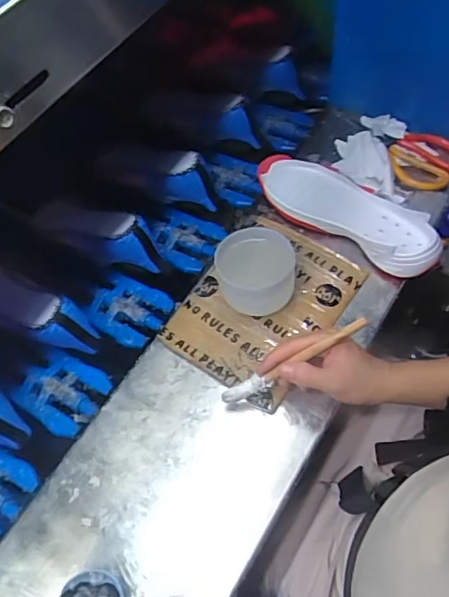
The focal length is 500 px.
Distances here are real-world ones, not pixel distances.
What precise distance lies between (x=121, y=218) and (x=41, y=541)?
41.0 centimetres

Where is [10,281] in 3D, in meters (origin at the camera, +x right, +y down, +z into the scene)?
(-0.296, -0.023, 0.699)

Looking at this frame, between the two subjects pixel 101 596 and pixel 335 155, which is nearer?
pixel 101 596

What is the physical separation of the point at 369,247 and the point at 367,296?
64 millimetres

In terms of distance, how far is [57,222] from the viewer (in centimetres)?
75.1

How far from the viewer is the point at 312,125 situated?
0.90 m

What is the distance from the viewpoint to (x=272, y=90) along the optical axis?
0.90m

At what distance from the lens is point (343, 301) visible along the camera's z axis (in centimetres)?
63.8

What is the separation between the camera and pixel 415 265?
24.31 inches

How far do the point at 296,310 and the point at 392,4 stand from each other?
0.58 meters

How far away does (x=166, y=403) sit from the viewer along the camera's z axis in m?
0.59

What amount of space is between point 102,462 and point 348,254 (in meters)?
0.41

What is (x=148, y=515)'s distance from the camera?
1.758ft

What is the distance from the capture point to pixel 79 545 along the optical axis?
0.52 metres

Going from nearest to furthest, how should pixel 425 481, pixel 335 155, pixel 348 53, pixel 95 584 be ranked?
1. pixel 425 481
2. pixel 95 584
3. pixel 335 155
4. pixel 348 53

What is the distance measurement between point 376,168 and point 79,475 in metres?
0.58

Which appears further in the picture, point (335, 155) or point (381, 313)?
point (335, 155)

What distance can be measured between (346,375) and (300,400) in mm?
85

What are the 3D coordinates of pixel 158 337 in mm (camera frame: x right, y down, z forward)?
(-84, 50, 641)

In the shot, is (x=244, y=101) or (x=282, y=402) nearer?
(x=282, y=402)

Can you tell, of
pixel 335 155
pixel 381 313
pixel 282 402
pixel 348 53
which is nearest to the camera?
pixel 282 402

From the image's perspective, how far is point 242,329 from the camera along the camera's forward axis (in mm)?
626

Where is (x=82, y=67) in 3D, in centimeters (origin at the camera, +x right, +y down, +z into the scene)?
(-23.8, -38.8, 85.6)
